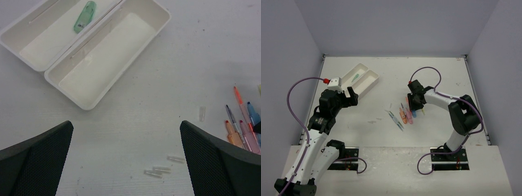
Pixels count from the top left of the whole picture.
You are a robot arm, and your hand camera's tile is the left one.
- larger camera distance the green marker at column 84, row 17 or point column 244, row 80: point column 244, row 80
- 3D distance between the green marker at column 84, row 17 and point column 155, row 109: 24.6 cm
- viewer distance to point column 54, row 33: 37.2 cm
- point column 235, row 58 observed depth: 46.6 cm
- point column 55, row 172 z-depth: 11.9 cm
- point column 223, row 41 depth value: 47.3 cm
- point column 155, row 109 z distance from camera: 37.9 cm
